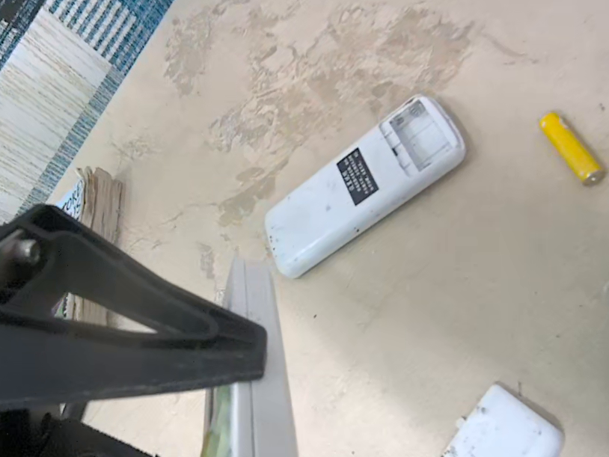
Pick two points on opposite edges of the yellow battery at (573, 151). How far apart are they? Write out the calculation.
Real size ≈ 4.2 cm
Edge pixels: (544, 115), (598, 181)
Apparent size = √((598 - 544)² + (181 - 115)²) = 85 px
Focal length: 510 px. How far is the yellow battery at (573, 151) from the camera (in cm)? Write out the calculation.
Depth = focal length · real size / apparent size = 510 · 4.2 / 85 = 25.2 cm
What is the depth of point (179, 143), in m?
0.50
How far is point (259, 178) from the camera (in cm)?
40.2
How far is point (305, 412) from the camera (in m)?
0.30
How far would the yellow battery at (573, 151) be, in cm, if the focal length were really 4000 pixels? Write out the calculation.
Depth = focal length · real size / apparent size = 4000 · 4.2 / 85 = 197.6 cm
